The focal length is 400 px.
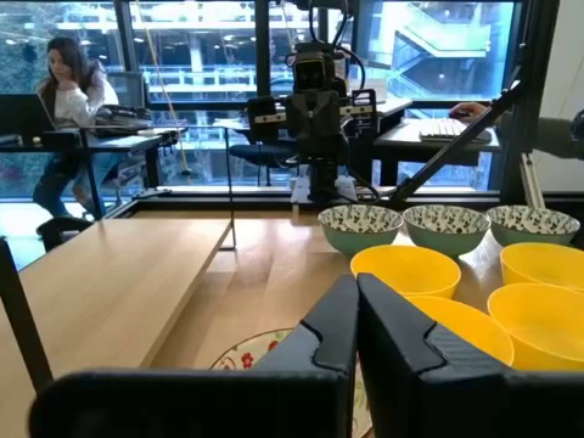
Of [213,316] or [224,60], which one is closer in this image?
[213,316]

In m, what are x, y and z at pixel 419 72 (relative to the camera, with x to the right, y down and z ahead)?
(0.997, -1.149, 3.023)

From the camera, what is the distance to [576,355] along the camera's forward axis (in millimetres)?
332

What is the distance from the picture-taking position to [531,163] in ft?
2.18

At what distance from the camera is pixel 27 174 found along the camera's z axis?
10.220 ft

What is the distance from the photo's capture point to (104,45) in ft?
9.79

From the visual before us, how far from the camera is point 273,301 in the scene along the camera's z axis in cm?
45.0

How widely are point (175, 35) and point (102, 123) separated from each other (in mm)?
1209

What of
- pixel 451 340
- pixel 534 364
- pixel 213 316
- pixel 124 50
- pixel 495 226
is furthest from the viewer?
pixel 124 50

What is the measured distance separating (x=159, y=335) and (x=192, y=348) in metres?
0.04

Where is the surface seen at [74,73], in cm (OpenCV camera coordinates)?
(-121.4, -81.4, 228.0)

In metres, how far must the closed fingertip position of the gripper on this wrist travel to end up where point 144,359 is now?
0.26

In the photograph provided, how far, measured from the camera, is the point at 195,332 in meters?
0.40

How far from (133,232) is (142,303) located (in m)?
0.21

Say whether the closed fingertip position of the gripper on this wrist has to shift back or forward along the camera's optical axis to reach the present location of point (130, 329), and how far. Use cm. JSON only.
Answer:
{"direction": "forward", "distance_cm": 24.9}

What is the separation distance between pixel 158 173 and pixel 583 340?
2294 millimetres

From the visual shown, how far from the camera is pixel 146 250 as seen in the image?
0.52 metres

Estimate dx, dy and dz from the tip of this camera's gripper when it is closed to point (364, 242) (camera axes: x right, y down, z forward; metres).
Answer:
(0.076, 0.010, 0.393)

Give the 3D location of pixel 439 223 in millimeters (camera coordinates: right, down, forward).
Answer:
(227, 7, 590)

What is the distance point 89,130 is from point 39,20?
1.46m

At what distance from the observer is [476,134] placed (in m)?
0.70

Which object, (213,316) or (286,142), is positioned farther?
(286,142)

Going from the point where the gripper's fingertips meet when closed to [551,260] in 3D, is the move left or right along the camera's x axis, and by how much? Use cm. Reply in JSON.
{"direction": "right", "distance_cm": 29.7}

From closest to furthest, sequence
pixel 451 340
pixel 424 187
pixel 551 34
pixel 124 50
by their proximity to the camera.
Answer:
pixel 451 340 < pixel 551 34 < pixel 424 187 < pixel 124 50

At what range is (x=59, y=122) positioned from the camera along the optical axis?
2173mm

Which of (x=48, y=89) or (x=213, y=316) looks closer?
(x=213, y=316)

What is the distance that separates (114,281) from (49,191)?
2.50 m
